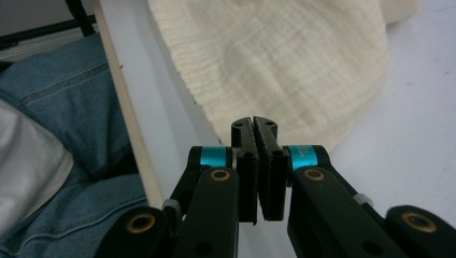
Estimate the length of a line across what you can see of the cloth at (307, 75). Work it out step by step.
Actual size: about 15.1 cm
Edges: (181, 75), (385, 75)
Size in pixels = 385 - 181 = 204 px
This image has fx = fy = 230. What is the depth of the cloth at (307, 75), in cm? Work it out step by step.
Distance from the camera = focal length * actual size / size in pixels = 230 * 15.1 / 204 = 17.0 cm
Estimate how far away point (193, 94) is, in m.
0.170
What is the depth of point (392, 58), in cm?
18.3
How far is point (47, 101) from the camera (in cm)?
28.1
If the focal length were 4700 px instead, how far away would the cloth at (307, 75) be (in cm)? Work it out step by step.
Distance from the camera = focal length * actual size / size in pixels = 4700 * 15.1 / 204 = 347.9 cm
